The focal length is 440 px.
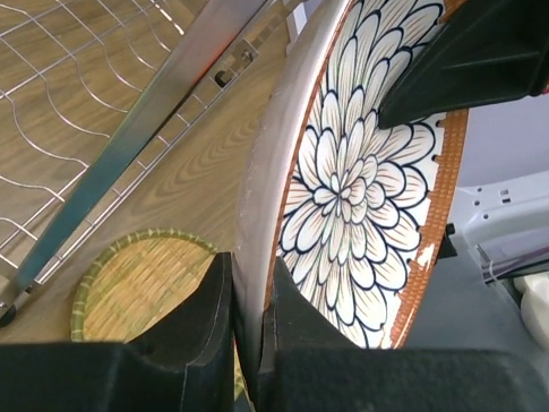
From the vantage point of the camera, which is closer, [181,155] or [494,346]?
[181,155]

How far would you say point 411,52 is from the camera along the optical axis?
19.9 centimetres

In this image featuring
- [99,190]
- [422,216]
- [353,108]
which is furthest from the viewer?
[422,216]

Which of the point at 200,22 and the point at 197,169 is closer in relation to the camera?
the point at 200,22

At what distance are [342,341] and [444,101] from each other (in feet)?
0.576

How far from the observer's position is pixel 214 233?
484 millimetres

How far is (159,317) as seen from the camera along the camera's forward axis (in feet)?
1.315

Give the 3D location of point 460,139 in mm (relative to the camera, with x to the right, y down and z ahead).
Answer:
(103, -37, 245)

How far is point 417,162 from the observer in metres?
0.240

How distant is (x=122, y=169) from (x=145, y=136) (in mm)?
20

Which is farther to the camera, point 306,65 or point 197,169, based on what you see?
point 197,169

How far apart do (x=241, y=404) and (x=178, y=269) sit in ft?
0.477

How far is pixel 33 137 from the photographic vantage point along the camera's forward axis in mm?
395

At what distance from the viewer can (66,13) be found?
0.464m

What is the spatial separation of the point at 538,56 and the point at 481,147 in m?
0.624

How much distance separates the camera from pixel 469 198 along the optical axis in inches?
19.68

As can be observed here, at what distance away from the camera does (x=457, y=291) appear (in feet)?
2.492

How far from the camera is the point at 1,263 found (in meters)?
0.280

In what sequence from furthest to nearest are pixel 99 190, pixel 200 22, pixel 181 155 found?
pixel 181 155 → pixel 99 190 → pixel 200 22

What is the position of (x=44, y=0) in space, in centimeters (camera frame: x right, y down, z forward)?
(-23.6, -21.1, 45.3)

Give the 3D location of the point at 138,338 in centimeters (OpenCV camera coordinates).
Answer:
(-2.5, 2.5, 8.1)

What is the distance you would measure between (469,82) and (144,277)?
0.309 m

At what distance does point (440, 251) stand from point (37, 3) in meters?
0.512
